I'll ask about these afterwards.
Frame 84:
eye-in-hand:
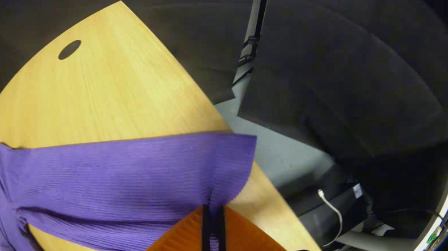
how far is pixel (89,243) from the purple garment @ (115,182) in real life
7.8cm
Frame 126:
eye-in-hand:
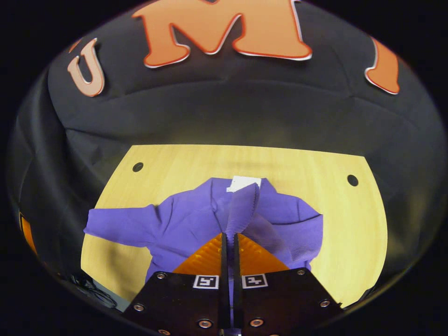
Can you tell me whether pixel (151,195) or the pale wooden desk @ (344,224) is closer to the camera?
the pale wooden desk @ (344,224)
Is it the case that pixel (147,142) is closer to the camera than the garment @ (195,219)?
no
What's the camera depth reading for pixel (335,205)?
35.4cm
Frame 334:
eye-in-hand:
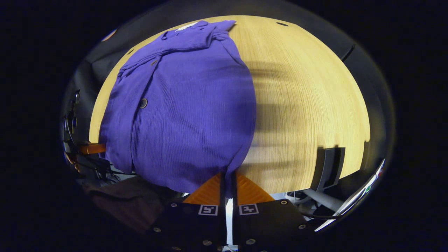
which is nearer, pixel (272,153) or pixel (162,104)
pixel (272,153)
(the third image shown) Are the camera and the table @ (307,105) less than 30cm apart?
yes
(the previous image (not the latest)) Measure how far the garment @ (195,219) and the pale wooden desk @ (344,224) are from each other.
43.7cm
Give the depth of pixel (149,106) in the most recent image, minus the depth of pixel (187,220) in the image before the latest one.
-22.0cm
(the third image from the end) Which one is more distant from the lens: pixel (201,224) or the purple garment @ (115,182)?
the purple garment @ (115,182)
